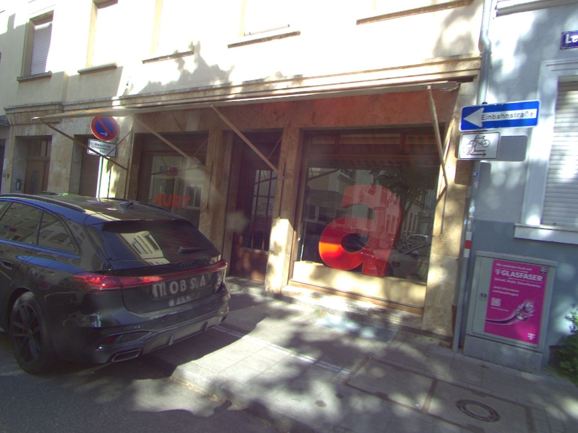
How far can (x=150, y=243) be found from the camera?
305 centimetres

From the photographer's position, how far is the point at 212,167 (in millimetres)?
6844

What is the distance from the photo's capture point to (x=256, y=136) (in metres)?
6.66

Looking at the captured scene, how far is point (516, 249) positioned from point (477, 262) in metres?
0.44

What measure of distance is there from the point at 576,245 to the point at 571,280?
38 cm

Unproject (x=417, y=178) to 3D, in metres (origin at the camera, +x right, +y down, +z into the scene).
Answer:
(3.61, -1.03, 10.17)

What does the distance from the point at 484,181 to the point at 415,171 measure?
573 cm

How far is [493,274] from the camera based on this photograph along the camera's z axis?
4221 mm

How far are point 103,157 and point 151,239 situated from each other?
600 centimetres

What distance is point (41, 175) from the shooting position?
10.7 meters

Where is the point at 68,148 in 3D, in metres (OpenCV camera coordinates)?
(-5.91, -1.74, 9.42)

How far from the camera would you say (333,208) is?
37.3 ft

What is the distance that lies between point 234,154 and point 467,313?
4.75 metres

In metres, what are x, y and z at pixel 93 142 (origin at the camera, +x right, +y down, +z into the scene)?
(-5.32, -1.92, 9.55)

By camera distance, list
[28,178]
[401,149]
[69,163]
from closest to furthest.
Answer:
[401,149]
[69,163]
[28,178]

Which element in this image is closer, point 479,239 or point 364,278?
point 479,239

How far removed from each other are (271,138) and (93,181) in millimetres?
5485

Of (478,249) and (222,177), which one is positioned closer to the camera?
(478,249)

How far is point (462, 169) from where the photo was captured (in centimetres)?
475

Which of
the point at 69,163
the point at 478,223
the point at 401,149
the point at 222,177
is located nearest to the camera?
the point at 478,223

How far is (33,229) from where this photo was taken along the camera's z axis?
128 inches

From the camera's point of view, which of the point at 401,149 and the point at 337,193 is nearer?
the point at 401,149

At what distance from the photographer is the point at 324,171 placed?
38.0 feet
